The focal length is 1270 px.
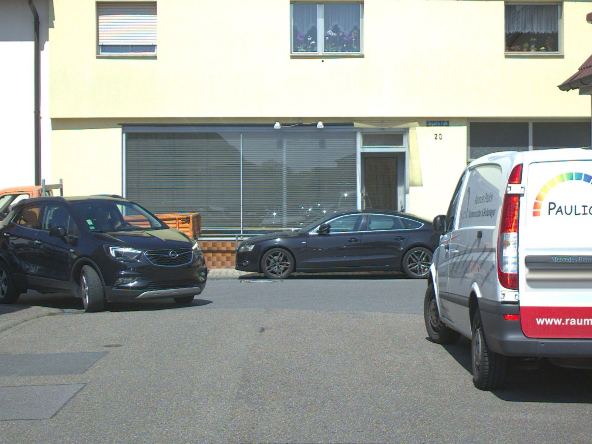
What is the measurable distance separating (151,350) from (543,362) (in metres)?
4.61

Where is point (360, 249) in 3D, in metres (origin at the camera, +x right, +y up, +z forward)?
(1.28, -0.55, 25.07)

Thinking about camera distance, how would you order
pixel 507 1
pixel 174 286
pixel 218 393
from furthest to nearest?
pixel 507 1 > pixel 174 286 > pixel 218 393

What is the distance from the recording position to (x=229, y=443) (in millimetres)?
7832

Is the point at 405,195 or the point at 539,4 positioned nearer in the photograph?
the point at 539,4

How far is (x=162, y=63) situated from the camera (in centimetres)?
2779

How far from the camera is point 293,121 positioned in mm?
27949

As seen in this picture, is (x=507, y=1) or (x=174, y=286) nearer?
(x=174, y=286)

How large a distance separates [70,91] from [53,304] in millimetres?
9334

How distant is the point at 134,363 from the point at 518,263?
4.33 m

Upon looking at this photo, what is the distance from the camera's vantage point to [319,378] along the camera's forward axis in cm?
1060

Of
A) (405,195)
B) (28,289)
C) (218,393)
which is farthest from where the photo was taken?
(405,195)

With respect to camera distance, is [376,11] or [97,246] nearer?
[97,246]

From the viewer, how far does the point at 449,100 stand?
27806mm

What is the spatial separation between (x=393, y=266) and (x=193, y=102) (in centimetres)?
609

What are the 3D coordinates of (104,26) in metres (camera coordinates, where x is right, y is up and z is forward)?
(-4.20, 4.25, 27.79)

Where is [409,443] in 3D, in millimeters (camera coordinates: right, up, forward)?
(704, -1363, 7860)

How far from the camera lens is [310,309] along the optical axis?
696 inches

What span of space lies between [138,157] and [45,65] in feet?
9.38

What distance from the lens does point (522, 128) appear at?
92.6ft

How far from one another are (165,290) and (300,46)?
11510mm

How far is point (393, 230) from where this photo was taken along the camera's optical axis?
25156 mm

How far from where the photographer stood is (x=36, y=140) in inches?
1102
